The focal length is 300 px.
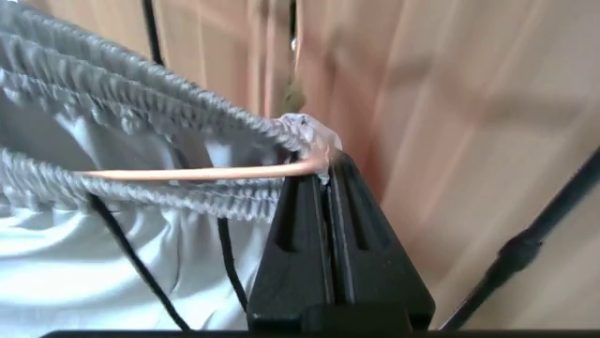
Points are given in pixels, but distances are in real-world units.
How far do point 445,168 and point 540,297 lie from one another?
0.400 meters

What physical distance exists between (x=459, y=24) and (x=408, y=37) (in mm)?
71

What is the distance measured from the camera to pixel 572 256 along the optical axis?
0.577 m

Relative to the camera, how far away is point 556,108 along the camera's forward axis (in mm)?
438

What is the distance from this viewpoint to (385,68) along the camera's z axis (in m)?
0.514

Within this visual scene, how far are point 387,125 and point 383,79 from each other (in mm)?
92

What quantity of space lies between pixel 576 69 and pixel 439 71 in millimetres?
167

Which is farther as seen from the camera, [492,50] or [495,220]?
[495,220]

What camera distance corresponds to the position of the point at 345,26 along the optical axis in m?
0.501

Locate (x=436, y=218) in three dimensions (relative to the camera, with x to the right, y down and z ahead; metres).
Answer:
(0.305, 0.105, 0.667)

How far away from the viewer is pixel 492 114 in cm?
48.0

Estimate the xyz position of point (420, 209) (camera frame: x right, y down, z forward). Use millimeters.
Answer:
(271, 87, 670)

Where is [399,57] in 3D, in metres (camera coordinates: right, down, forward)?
(0.166, -0.181, 0.492)

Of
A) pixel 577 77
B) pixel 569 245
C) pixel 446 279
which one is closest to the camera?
pixel 577 77

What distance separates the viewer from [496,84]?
1.482 ft

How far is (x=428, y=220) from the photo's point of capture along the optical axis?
680 mm

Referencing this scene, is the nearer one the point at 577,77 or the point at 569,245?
the point at 577,77

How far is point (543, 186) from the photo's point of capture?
20.37 inches

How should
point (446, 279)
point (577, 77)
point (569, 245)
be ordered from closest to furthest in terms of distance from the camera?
point (577, 77) → point (569, 245) → point (446, 279)

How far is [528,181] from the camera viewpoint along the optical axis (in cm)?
52.5

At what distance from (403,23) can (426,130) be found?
19.1 centimetres

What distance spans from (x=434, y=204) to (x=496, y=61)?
1.016ft

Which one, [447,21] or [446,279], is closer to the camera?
[447,21]
